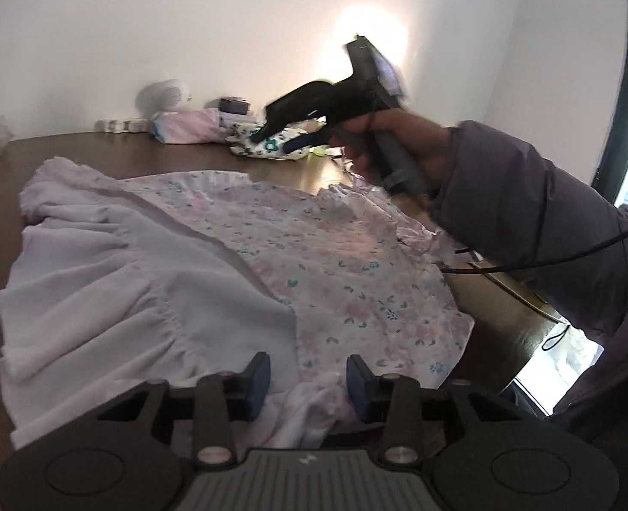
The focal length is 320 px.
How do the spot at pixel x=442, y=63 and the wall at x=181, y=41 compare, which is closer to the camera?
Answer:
the wall at x=181, y=41
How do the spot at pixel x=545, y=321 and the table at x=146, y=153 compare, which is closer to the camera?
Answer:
the spot at pixel x=545, y=321
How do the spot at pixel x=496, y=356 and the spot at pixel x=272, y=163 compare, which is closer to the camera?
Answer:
the spot at pixel x=496, y=356
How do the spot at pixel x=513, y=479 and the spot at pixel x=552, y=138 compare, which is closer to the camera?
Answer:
the spot at pixel x=513, y=479
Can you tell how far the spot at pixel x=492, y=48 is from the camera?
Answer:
1112 mm
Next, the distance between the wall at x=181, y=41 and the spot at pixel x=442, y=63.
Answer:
970 mm
